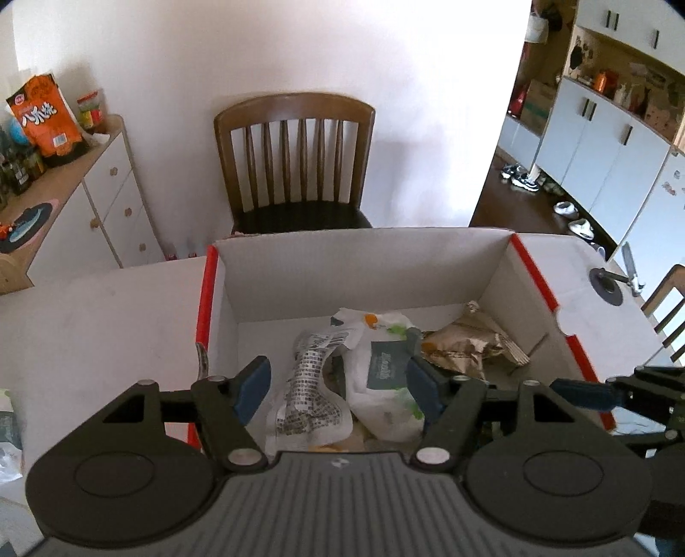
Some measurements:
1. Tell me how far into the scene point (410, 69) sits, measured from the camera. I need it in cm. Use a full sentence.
In camera coordinates, point (410, 69) has a depth of 79.0 centimetres.
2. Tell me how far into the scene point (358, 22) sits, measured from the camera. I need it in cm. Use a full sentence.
In camera coordinates, point (358, 22) has a depth of 65.5 centimetres.
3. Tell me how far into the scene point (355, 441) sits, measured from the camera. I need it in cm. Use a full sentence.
In camera coordinates, point (355, 441) has a depth of 20.9 centimetres.
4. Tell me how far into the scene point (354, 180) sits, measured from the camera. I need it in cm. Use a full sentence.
In camera coordinates, point (354, 180) has a depth of 97.6 centimetres.
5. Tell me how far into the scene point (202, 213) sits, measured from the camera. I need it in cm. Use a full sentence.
In camera coordinates, point (202, 213) has a depth of 101.0 centimetres.
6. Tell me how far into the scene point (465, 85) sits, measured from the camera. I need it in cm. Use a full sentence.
In camera coordinates, point (465, 85) has a depth of 85.1 centimetres.
